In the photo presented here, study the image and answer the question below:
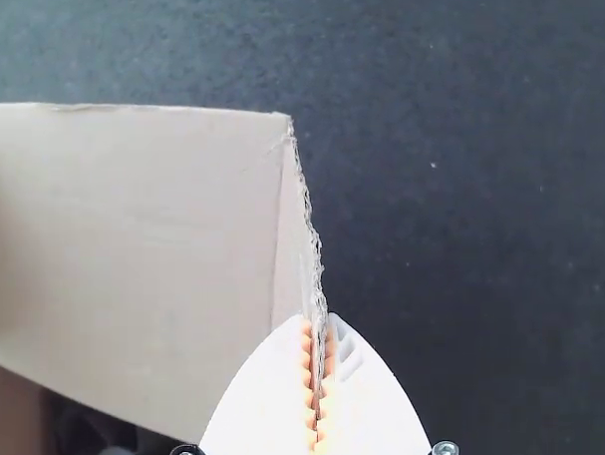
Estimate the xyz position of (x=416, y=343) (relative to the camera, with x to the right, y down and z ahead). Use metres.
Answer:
(0.058, 0.059, 0.270)

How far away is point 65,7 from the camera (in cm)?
37.0

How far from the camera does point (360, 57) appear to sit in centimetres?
30.5

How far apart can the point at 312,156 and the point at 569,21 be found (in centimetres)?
18.6

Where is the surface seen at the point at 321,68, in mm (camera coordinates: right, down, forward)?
(11, -93, 309)

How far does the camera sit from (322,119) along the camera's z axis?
303 millimetres

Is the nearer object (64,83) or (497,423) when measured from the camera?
(497,423)

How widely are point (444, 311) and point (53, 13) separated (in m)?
0.368

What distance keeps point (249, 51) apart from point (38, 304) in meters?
0.198

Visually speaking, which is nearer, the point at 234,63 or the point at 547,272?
the point at 547,272

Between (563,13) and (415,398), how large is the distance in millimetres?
248

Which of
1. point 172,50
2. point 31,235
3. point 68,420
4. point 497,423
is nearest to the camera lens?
point 31,235

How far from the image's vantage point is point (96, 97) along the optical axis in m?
0.342

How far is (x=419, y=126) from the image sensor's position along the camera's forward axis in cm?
29.0

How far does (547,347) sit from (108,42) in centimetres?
34.4

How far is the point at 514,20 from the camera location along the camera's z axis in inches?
11.37

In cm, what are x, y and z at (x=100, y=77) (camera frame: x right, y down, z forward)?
(-14.1, -10.5, 34.5)

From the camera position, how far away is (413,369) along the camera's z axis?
0.268 m

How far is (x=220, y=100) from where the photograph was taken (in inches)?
12.57

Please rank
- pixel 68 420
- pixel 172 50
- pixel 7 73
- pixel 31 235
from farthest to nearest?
pixel 7 73 > pixel 172 50 > pixel 68 420 > pixel 31 235

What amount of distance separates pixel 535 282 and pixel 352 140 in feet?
0.412

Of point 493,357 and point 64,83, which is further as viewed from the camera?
point 64,83

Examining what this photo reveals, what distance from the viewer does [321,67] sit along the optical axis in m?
0.309
